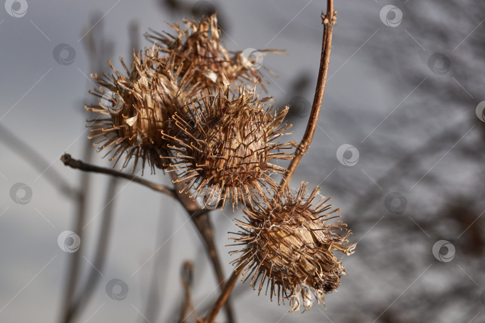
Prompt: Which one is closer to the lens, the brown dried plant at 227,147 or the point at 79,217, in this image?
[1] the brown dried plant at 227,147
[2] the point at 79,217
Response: 1

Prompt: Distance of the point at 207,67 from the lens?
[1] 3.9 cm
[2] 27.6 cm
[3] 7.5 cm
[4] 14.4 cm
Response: 4

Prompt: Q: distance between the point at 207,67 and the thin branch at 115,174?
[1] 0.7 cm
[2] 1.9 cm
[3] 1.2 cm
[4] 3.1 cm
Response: 4

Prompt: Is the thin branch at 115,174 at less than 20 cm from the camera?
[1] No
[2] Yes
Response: 2

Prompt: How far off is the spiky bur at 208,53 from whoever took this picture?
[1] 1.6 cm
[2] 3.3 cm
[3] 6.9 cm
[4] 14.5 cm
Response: 4

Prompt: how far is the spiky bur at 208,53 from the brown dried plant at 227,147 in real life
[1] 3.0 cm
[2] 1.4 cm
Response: 1

